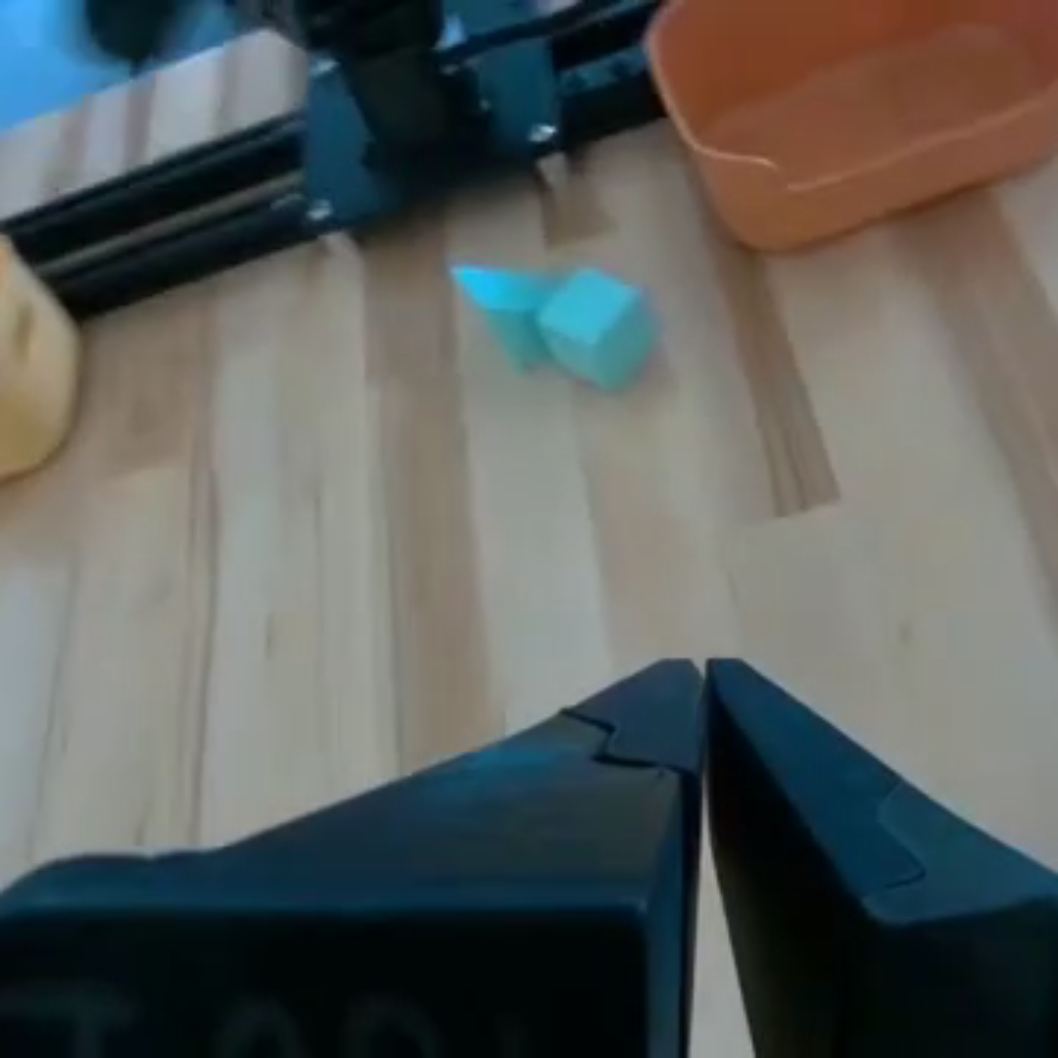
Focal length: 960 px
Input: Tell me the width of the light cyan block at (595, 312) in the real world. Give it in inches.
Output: 1.7 inches
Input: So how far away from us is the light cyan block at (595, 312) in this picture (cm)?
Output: About 35.2 centimetres from the camera.
